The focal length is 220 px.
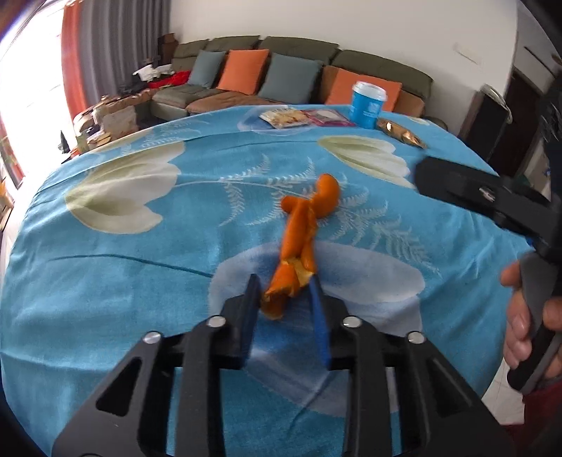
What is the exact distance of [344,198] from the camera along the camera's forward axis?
187mm

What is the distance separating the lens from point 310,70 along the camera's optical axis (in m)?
1.15

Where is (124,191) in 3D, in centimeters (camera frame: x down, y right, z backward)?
(-3.4, -15.0, -16.1)

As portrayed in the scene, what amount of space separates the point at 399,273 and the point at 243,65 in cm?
181.3

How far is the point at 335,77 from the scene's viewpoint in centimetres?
112.2

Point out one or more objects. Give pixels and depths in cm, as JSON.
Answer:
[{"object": "orange peel", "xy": [299, 242], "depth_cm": 14.0}, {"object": "blue flowered tablecloth", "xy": [105, 274], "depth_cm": 11.0}]

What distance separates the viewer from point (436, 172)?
3.05 inches

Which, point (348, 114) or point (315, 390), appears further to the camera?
point (348, 114)

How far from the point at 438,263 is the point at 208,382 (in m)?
0.19

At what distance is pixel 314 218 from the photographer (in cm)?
15.1

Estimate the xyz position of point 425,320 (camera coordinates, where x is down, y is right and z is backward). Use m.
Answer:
(0.065, 0.099, -0.115)

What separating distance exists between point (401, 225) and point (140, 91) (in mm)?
2595

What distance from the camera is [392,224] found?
17.3 cm

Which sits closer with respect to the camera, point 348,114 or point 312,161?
point 312,161

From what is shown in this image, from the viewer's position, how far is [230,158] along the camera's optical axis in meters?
0.21

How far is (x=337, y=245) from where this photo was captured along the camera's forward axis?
152mm

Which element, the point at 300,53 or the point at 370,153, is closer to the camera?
the point at 370,153

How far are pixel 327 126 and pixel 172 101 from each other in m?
1.72
